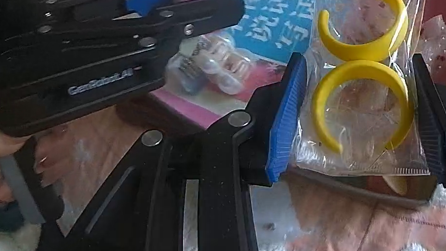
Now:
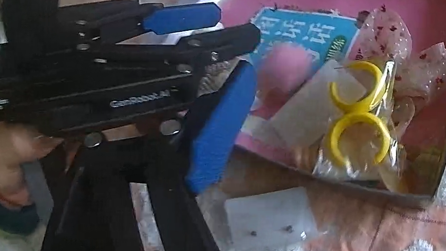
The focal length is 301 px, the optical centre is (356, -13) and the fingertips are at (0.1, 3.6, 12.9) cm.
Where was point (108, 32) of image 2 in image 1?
[84, 12]
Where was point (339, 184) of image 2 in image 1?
[322, 181]
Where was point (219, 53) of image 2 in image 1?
[195, 25]
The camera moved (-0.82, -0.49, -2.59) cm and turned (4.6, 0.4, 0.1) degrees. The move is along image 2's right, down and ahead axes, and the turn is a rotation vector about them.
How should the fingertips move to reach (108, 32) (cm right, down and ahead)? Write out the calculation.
Same point in image 1: (84, 12)
Lens distortion: too large to triangulate
Depth ~ 13.8 cm
Right of the camera ~ -15.4 cm
Down from the camera ~ 2.8 cm
From the fingertips = (right, down, depth) - fingertips = (-15.4, 2.8, 13.8) - (0.1, 3.6, 12.9) = (-15.5, -0.8, 0.9) cm
If I closed now, would that point be between the fingertips? no
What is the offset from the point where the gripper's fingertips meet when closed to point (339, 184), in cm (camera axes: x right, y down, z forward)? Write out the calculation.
Same point in image 1: (322, 181)
Lens distortion: too large to triangulate
Depth ~ 14.2 cm
Right of the camera ~ -1.0 cm
Down from the camera ~ 11.0 cm
From the fingertips = (right, down, depth) - fingertips = (-1.0, 11.0, 14.2) - (0.1, 3.6, 12.9) = (-1.1, 7.4, 1.3) cm
If I closed now, would that point be between the fingertips? no
